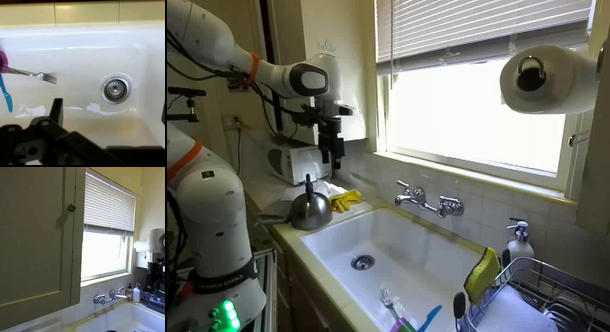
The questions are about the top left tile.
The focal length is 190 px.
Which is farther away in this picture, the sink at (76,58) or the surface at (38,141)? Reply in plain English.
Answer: The sink at (76,58) is further.
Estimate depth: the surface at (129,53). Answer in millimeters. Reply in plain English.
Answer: Maybe 670 mm.
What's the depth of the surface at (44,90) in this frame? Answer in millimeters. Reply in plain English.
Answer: About 704 mm from the camera.
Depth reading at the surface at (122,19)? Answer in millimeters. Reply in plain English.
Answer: Maybe 465 mm.
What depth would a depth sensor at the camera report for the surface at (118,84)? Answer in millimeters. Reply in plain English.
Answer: Roughly 712 mm from the viewpoint.
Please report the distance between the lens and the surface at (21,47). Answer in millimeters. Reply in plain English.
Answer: Its depth is about 642 mm.
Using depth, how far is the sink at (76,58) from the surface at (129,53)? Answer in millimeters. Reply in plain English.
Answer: 190 mm or so.
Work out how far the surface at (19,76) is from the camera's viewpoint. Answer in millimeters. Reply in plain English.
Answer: It's about 680 mm away.
